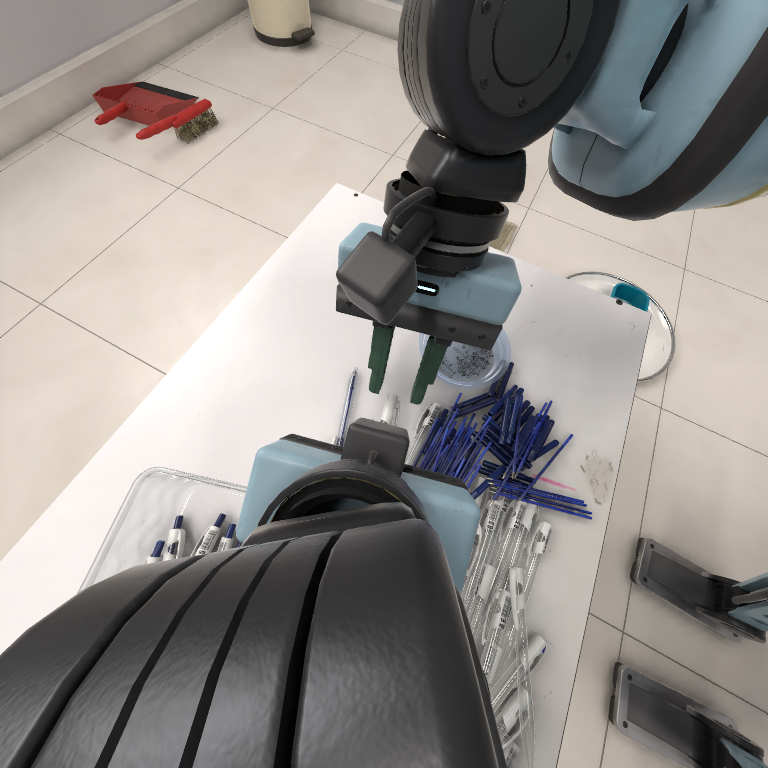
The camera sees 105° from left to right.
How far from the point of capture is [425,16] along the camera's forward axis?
0.331 feet

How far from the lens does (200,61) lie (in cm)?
117.6

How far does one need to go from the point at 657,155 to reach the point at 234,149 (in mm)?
1276

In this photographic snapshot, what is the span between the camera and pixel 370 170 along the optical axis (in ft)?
3.241

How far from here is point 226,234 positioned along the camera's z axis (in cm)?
85.8

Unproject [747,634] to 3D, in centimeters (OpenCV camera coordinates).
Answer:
(60.2, 41.5, 48.6)

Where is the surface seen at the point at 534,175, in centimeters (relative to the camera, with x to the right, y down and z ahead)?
(52.2, -72.4, 101.8)

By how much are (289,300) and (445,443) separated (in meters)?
0.265

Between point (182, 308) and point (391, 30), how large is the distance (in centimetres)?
155.7

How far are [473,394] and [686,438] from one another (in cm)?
71.6

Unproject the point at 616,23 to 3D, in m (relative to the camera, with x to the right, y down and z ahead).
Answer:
(0.083, -0.129, 0.105)

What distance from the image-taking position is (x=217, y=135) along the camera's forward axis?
1016 millimetres

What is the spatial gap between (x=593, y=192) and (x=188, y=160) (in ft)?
4.166

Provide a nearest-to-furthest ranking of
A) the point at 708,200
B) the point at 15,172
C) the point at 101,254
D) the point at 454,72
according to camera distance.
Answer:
the point at 454,72, the point at 708,200, the point at 101,254, the point at 15,172

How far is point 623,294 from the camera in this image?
0.819 m

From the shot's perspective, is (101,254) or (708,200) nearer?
(708,200)

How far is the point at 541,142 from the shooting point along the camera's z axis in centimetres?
108.7

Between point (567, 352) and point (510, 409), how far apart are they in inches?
4.69

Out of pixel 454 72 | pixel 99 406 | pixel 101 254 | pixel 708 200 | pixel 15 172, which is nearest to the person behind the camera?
pixel 454 72

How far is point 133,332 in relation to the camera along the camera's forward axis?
2.396ft

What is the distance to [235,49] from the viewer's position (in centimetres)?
122.0

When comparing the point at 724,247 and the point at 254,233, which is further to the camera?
the point at 724,247

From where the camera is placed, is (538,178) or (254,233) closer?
(254,233)
